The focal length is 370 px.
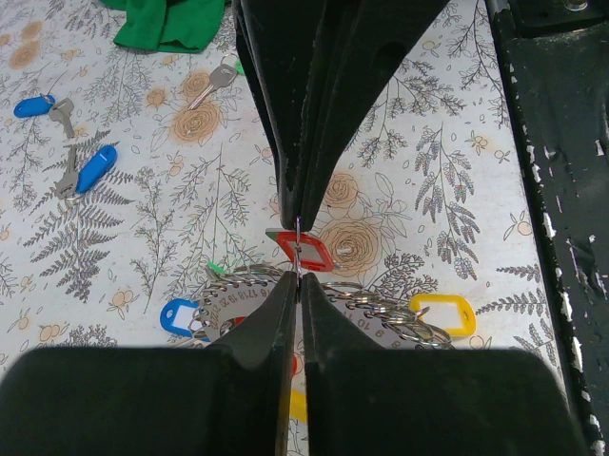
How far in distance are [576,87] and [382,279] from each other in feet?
0.582

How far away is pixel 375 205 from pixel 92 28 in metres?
0.374

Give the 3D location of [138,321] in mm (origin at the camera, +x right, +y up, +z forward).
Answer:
(-113, -60, 247)

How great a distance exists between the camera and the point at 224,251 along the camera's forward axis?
252 millimetres

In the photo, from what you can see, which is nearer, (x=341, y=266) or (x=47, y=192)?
(x=341, y=266)

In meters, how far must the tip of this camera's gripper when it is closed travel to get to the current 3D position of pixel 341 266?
0.083

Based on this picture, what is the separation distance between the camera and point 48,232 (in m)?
0.296

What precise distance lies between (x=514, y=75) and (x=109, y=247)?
0.314 metres

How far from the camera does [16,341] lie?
0.263 metres

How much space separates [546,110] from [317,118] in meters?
0.202

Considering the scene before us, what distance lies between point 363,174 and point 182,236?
0.135 meters

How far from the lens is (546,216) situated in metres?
0.211

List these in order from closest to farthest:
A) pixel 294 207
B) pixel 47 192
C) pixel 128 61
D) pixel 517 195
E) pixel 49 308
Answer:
pixel 294 207
pixel 517 195
pixel 49 308
pixel 47 192
pixel 128 61

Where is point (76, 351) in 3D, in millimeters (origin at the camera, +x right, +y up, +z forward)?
(-21, -11, 34)

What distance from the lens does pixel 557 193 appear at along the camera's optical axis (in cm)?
21.4

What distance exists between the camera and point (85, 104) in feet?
1.140

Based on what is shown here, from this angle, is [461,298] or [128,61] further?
[128,61]

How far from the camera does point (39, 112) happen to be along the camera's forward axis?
35.6 cm

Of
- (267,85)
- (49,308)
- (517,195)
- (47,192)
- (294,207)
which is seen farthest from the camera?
(47,192)

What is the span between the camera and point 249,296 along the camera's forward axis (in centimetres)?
16.9

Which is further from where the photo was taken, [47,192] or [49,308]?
[47,192]

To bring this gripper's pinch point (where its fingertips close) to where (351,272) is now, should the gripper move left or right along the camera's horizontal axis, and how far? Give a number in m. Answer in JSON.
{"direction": "right", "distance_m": 0.031}

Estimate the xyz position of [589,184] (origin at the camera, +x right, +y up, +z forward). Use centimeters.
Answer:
(16.4, 2.8, 21.2)

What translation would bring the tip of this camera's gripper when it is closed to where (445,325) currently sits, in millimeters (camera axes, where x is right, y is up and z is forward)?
(77, -30, 46)

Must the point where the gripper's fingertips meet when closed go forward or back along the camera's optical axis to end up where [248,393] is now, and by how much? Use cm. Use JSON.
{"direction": "back", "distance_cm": 10.3}

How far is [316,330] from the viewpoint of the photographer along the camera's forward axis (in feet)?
0.290

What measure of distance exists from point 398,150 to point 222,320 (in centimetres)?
15.9
